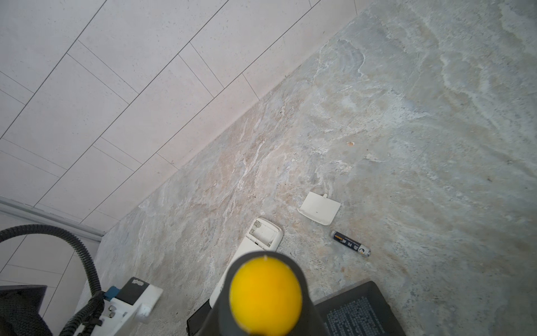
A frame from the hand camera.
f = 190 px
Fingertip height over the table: 14.8 cm.
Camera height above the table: 23.6 cm.
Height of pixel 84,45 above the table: 31.1 cm.
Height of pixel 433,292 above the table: 0.0 cm.
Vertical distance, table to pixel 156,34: 24.1 cm.
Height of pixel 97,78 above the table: 26.5 cm.
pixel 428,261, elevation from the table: 0.0 cm.
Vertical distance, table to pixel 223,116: 1.7 cm.
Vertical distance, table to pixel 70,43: 32.7 cm.
